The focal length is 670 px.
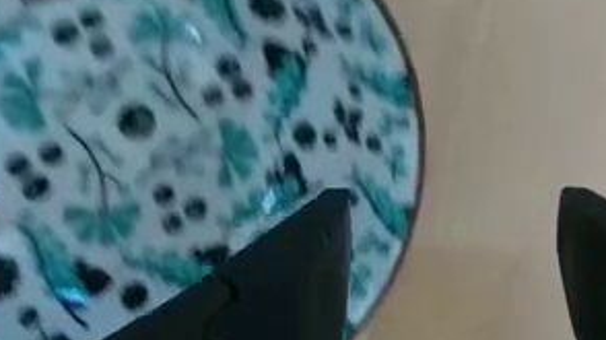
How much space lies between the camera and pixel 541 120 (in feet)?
0.77

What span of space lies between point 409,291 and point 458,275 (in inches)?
0.80

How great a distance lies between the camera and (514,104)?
23.0 centimetres

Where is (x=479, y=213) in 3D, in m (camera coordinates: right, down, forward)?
(0.065, 0.016, 0.242)

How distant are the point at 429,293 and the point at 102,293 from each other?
11.8 centimetres

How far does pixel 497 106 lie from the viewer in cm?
22.9

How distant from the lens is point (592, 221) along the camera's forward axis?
0.278ft

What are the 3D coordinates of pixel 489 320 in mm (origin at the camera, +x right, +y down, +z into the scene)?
(73, 59, 261)

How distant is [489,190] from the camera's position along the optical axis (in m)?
0.24

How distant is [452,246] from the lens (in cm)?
24.5

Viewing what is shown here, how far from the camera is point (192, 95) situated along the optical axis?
0.580 feet

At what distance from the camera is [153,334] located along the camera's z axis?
0.212ft

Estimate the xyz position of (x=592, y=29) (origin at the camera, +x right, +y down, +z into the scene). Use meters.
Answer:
(0.105, -0.050, 0.228)

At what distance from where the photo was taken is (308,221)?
9.3 cm
